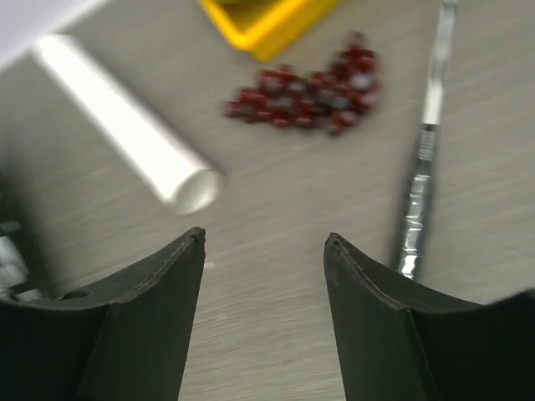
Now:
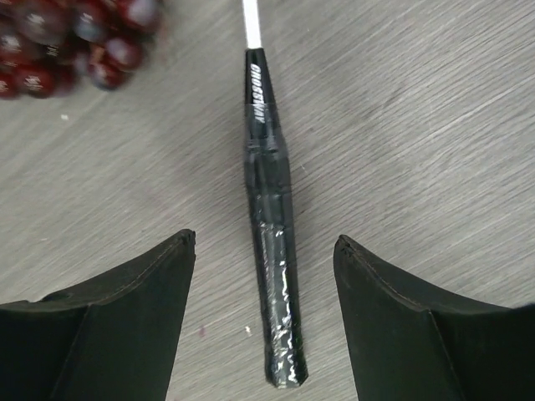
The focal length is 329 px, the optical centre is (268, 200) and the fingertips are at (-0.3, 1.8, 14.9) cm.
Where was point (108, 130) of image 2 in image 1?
[318, 160]
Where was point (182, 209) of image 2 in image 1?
[346, 215]
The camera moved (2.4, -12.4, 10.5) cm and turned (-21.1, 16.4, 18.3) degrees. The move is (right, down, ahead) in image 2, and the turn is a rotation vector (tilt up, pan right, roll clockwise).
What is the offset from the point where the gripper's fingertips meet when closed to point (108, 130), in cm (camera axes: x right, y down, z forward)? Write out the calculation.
Match in image 1: (318, 160)
Lens distortion: small
Without the rotation = (318, 160) rotated by (21.1, -16.4, -18.3) degrees = (185, 26)
Shift in y = 26 - 130 = -104 px
Pixels from centre = 26 - 200 = -174 px
Depth = (focal length × move down - pixels from centre × move ahead) / shift = (329 × (-12.4) - (-174) × 10.5) / (-104) = (-4079.6 - (-1827)) / (-104) = -2252.6 / (-104) = 21.7 cm
Right of the camera ≈ -10.7 cm
Down from the camera ≈ -4.6 cm
Offset = (right, down, depth) - fingertips = (-10.7, -4.6, 21.7) - (-0.3, 1.8, 14.9) = (-10.4, -6.4, 6.8) cm
Would the fingertips close on that exact spot? no
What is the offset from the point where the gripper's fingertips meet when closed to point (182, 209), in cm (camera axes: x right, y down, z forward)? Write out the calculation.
Match in image 1: (346, 215)
Lens distortion: small
Without the rotation = (346, 215) rotated by (21.1, -16.4, -18.3) degrees = (233, 81)
Shift in y = 81 - 209 = -128 px
Pixels from centre = 81 - 200 = -119 px
Depth = (focal length × move down - pixels from centre × move ahead) / shift = (329 × (-12.4) - (-119) × 10.5) / (-128) = (-4079.6 - (-1249.5)) / (-128) = -2830.1 / (-128) = 22.1 cm
Right of the camera = (x - centre x) × depth / focal length = (182 - 268) × 22.1 / 329 = -5.8 cm
Down from the camera = (y - centre y) × depth / focal length = (209 - 200) × 22.1 / 329 = 0.6 cm
Offset = (right, down, depth) - fingertips = (-5.8, 0.6, 22.1) - (-0.3, 1.8, 14.9) = (-5.5, -1.2, 7.2) cm
Would the fingertips close on that exact spot? no
